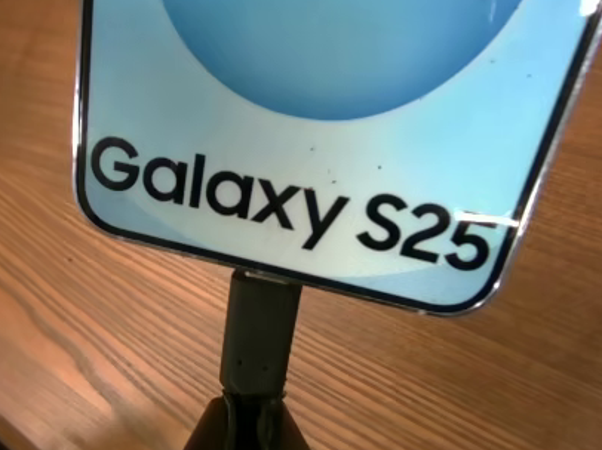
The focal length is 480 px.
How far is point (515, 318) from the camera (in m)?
0.301
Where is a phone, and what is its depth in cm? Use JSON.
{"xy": [321, 116], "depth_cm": 6.5}
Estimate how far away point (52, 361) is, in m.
0.447
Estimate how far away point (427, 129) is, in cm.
6.2
